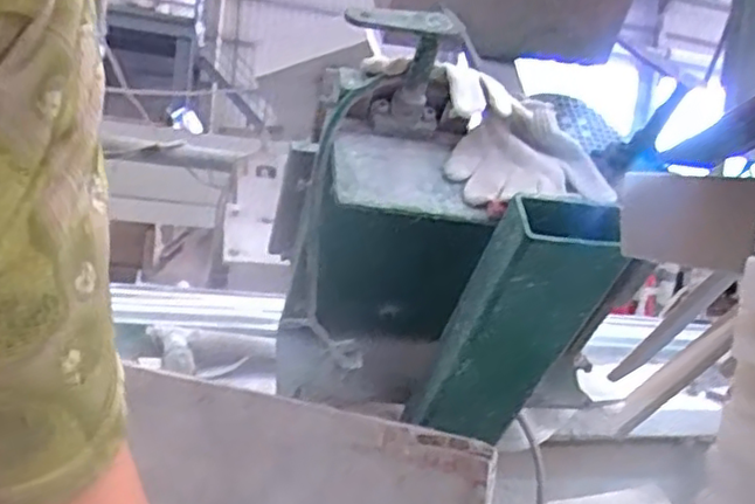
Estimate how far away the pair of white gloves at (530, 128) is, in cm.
67.7
